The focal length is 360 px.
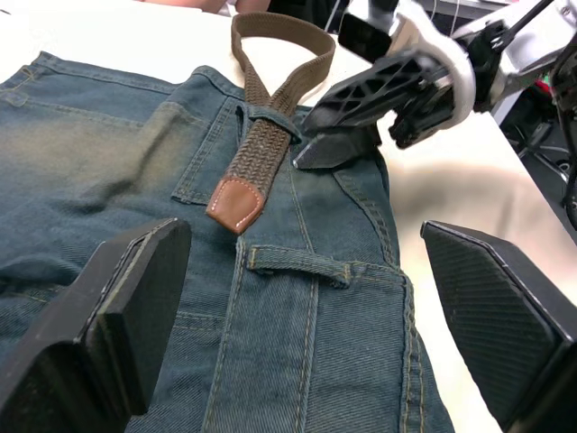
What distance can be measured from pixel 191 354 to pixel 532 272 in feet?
0.49

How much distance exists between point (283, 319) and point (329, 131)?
115 millimetres

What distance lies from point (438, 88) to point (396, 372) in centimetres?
16.4

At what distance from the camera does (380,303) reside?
195 mm

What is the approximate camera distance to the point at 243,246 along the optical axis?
19.9cm

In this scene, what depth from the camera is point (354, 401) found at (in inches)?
6.36

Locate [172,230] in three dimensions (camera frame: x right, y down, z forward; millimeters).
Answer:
(-27, 3, 85)

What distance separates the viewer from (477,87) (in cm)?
22.8

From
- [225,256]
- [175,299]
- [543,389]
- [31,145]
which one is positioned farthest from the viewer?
[31,145]

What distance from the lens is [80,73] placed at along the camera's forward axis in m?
0.34

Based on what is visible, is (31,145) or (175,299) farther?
(31,145)

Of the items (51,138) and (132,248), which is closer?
(132,248)

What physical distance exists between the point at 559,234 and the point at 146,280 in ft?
1.09

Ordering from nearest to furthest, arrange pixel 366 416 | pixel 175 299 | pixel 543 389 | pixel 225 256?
pixel 543 389 < pixel 175 299 < pixel 366 416 < pixel 225 256

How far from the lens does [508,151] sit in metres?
0.38

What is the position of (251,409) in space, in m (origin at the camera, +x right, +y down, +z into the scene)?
(-0.015, 0.084, 0.154)

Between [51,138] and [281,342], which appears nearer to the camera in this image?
[281,342]

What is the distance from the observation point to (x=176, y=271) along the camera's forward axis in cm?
8.8

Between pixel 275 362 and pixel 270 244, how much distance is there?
64 mm

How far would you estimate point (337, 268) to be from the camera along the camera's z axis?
201 mm

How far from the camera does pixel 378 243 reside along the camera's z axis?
0.22 metres

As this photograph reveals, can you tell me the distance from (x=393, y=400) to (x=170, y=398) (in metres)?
0.10

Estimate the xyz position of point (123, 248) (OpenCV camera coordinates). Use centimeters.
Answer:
(-3.3, 0.7, 7.2)
